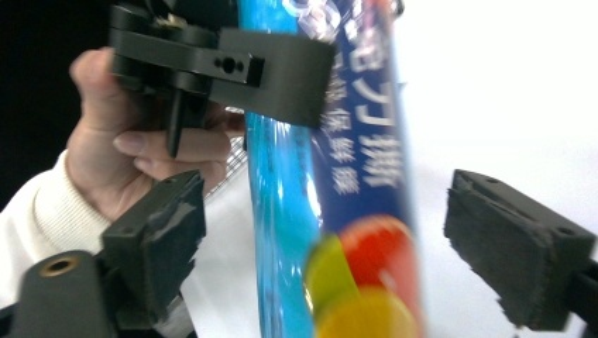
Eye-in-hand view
Question: Along the viewing direction, how far away is the box at (353, 175)? Reply in plain English. If it isn't there, say NOT_FOUND.
Answer: Maybe 10.2 centimetres.

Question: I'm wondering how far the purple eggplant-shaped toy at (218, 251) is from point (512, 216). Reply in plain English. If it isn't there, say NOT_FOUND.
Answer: NOT_FOUND

